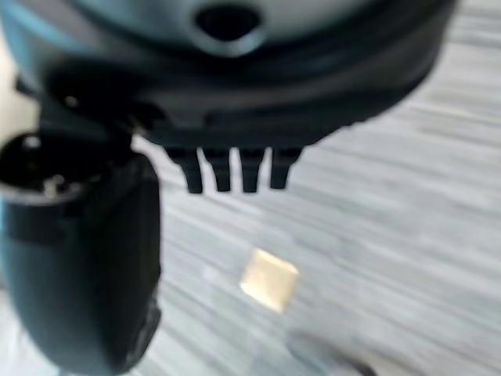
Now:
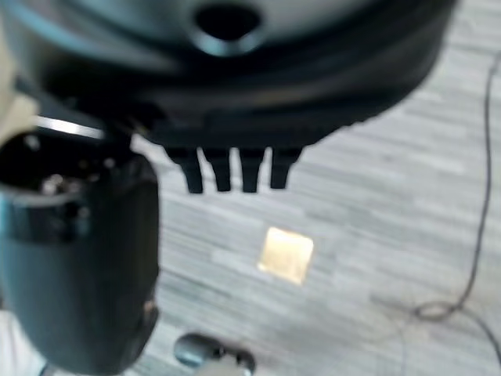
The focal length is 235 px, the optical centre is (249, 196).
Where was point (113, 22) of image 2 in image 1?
on the gripper
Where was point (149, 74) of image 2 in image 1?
on the gripper
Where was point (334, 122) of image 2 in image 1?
on the gripper
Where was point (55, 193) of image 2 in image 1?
on the gripper
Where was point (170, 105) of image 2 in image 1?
on the gripper
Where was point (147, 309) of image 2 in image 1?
on the gripper
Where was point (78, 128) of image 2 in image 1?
moved
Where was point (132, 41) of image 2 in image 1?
on the gripper
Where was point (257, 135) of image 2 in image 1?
on the gripper
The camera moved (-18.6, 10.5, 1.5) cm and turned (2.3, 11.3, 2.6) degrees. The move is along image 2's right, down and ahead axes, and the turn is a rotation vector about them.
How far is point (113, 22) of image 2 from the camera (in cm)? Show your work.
In image 1: it moves with the camera, so can't triangulate
Depth ~ 4.4 cm
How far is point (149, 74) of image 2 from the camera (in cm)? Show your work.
In image 1: it moves with the camera, so can't triangulate
Depth ~ 5.2 cm
